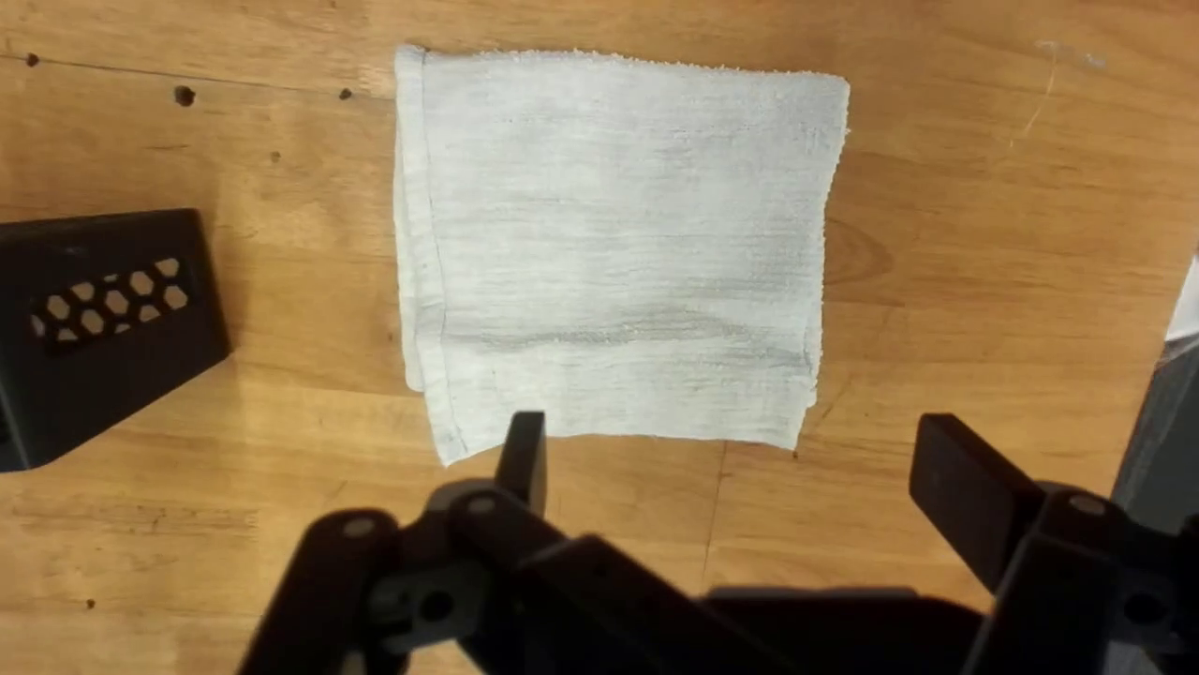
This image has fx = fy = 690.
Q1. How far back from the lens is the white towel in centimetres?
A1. 34.4

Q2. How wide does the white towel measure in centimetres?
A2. 22.1

